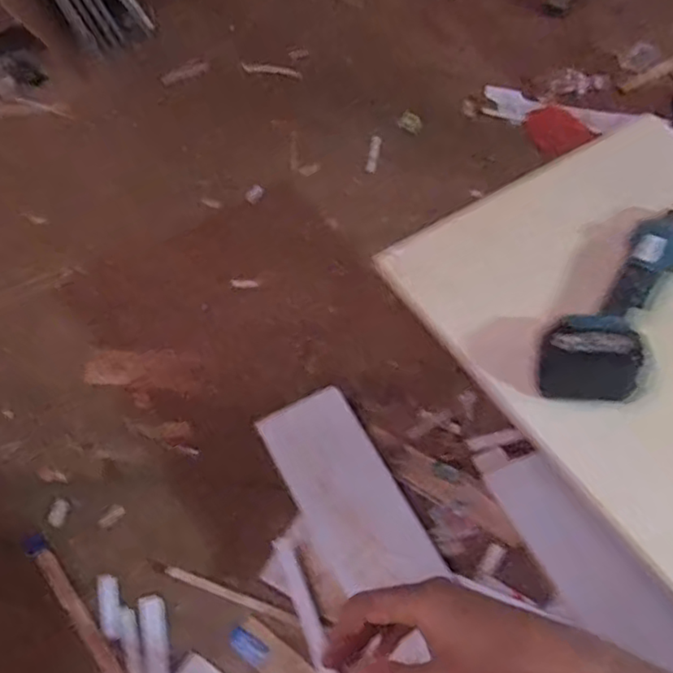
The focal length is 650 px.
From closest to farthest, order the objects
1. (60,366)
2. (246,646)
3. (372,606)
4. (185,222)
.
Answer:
(372,606) → (246,646) → (60,366) → (185,222)

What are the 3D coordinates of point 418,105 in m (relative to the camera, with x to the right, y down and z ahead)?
(0.278, -0.773, 2.263)

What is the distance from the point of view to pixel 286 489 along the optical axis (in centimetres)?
144.5

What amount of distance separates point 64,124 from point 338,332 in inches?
54.55

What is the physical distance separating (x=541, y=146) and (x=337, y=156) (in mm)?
689

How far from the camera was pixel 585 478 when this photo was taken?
71.0 cm

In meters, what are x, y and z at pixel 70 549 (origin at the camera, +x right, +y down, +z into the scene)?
(-0.605, 0.486, 1.441)

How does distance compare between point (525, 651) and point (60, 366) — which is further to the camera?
point (60, 366)

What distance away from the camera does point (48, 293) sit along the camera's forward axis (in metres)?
1.857

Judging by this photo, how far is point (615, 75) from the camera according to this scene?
2468 millimetres

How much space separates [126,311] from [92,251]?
204 mm

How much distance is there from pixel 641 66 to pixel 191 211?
178.7 centimetres

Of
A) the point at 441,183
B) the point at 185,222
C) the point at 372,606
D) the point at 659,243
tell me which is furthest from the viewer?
the point at 441,183

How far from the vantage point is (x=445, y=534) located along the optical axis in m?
1.453

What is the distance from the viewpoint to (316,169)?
2294 mm

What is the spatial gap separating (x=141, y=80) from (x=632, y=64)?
5.924ft

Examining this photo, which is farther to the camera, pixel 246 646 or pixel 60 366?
pixel 60 366

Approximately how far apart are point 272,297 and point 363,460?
0.581m

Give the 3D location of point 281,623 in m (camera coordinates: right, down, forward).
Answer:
(-0.117, 0.607, 1.327)

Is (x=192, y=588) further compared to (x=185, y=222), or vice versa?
(x=185, y=222)

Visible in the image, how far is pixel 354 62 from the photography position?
2316mm

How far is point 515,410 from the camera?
0.747m

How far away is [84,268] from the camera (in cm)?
186.5
